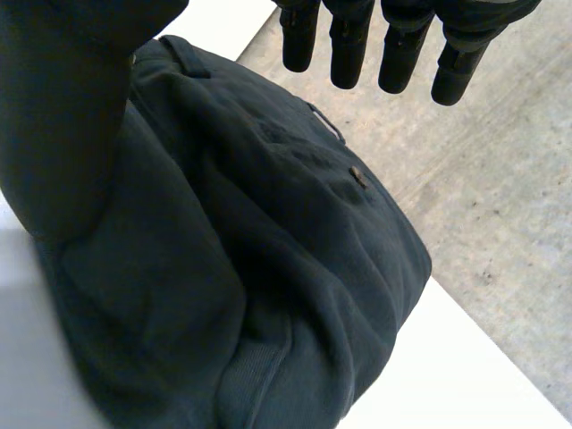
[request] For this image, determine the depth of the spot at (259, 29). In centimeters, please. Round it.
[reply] Around 93 centimeters
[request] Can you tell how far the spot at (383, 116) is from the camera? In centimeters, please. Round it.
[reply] Around 75 centimeters
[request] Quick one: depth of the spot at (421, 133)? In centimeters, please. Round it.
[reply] Around 71 centimeters
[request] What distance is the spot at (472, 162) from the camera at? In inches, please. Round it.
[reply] Around 26 inches
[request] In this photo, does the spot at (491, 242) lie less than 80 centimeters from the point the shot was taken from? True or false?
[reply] True
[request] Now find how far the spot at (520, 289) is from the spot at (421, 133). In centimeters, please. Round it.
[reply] Around 34 centimeters
